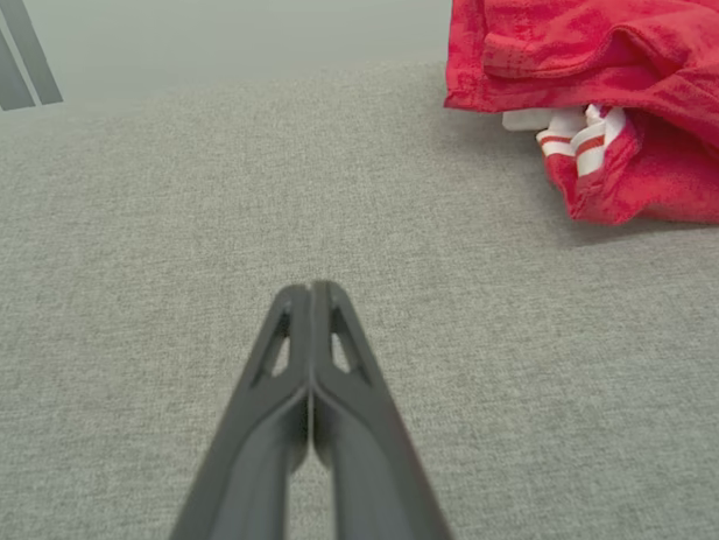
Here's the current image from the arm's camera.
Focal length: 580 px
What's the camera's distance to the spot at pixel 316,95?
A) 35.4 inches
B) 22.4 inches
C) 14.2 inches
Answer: C
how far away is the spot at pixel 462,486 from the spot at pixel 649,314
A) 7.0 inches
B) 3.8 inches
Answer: B
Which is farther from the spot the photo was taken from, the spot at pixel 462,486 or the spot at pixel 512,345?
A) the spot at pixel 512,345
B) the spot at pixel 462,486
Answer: A
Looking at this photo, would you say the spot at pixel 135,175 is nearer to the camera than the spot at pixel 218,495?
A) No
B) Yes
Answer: A
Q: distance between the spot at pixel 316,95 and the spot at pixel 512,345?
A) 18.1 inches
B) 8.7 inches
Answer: B
